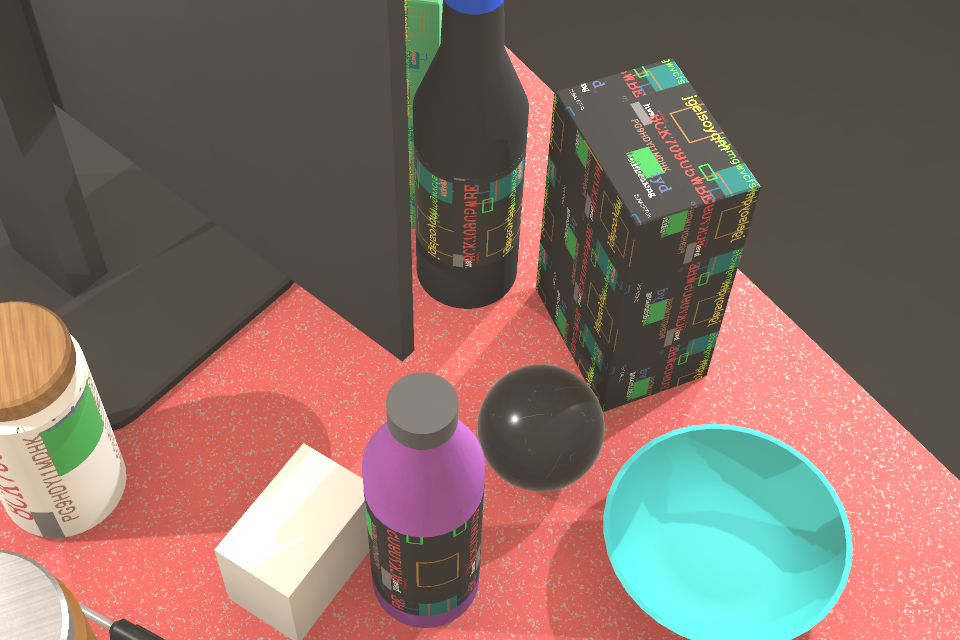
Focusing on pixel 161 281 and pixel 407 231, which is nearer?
pixel 407 231

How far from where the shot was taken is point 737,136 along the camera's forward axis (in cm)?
212.3

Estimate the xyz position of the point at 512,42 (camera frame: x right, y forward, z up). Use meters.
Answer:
(0.052, 2.229, 0.445)

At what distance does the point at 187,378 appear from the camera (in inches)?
30.70

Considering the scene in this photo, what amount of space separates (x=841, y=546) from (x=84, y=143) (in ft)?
1.676

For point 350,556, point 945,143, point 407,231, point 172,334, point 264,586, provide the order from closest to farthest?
point 407,231
point 264,586
point 350,556
point 172,334
point 945,143

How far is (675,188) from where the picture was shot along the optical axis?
65.1cm

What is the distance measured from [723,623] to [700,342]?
0.496 feet

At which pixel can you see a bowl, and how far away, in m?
(727, 535), 0.727 m

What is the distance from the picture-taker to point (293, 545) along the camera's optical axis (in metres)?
0.661

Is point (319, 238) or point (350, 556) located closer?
point (319, 238)

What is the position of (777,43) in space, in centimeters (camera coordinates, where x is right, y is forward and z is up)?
(48.0, 224.1, 44.6)

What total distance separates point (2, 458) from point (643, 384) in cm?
33.5

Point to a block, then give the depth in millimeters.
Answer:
[296,543], 662 millimeters

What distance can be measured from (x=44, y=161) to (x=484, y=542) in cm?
30.0

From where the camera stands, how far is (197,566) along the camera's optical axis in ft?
2.343

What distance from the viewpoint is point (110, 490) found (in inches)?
28.06

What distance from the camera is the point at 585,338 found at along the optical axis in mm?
760

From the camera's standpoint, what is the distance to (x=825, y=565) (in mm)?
704
